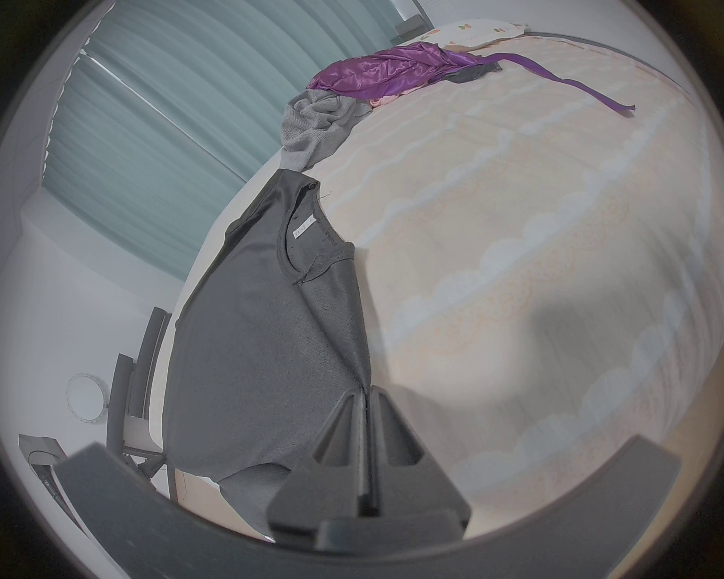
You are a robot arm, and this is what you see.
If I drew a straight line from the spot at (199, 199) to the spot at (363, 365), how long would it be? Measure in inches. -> 82.3 inches
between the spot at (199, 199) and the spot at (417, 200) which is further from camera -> The spot at (199, 199)
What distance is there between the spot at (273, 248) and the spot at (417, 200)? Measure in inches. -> 7.3 inches
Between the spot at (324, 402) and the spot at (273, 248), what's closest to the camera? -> The spot at (324, 402)
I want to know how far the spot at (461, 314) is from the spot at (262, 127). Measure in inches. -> 67.4 inches
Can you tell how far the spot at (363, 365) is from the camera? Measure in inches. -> 3.9 inches
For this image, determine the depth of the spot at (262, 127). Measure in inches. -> 41.9 inches
